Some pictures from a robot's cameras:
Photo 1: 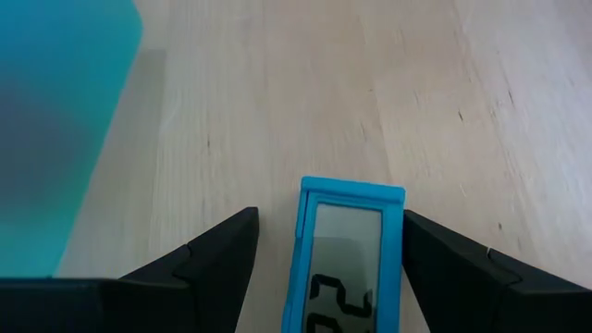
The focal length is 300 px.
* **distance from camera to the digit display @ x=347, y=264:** 8.9 centimetres
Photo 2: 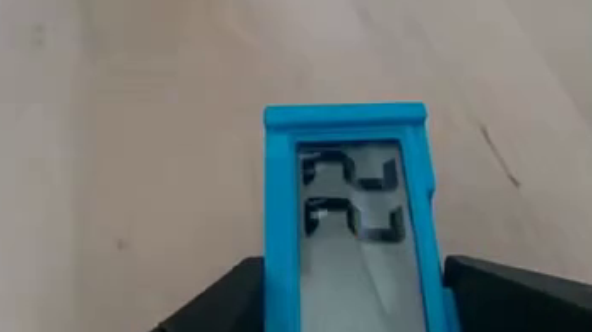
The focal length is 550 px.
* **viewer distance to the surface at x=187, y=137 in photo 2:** 16.3 centimetres
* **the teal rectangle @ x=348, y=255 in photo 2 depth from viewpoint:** 10.3 centimetres
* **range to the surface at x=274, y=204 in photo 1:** 10.8 centimetres
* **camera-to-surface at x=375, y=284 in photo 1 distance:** 8.7 centimetres
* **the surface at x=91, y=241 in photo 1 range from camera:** 10.5 centimetres
